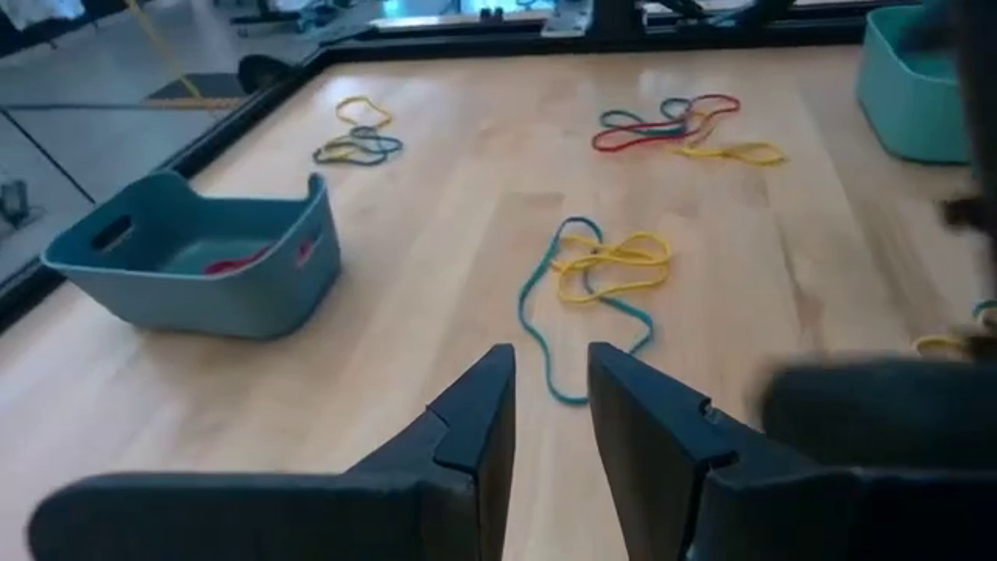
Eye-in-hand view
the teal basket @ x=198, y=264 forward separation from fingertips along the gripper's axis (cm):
24.6
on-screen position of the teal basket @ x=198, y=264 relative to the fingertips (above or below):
above
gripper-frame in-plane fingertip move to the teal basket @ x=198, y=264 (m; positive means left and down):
0.229, 0.053
